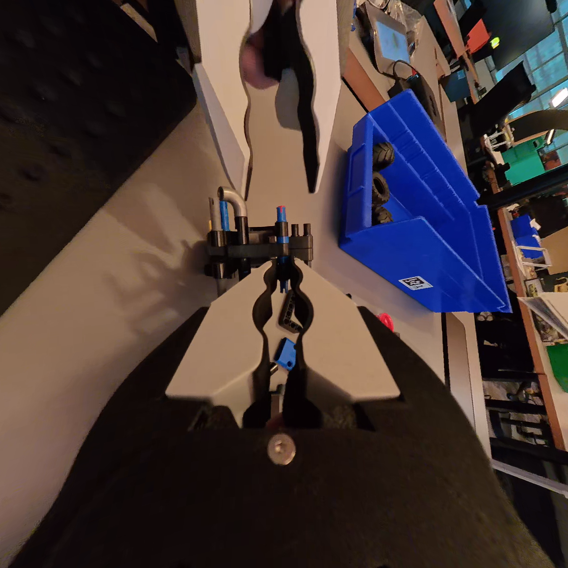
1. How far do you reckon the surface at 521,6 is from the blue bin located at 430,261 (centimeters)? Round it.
About 727 centimeters
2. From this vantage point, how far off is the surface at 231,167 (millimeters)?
About 136 millimeters
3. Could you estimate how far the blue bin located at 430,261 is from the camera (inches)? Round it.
About 11 inches
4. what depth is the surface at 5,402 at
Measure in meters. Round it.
About 0.11 meters
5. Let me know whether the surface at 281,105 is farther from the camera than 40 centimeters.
Nope
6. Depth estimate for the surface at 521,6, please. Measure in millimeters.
About 4116 millimeters
